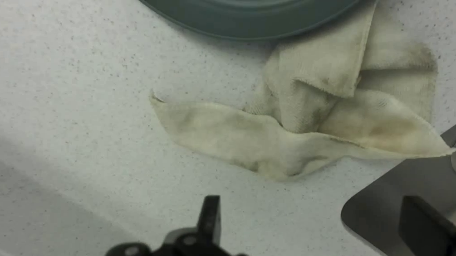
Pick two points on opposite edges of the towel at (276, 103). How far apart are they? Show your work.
Physical size: about 25.4 cm
Edge pixels: (163, 127), (436, 71)
Size in pixels = sqrt((436 - 163)^2 + (127 - 71)^2) = 279 px
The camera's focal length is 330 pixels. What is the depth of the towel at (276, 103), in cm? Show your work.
Depth = focal length * physical size / size in pixels = 330 * 25.4 / 279 = 30.0 cm
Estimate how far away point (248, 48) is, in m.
0.290
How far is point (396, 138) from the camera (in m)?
0.296
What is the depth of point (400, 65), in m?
0.260
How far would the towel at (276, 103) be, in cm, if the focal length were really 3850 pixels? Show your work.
Depth = focal length * physical size / size in pixels = 3850 * 25.4 / 279 = 350.5 cm
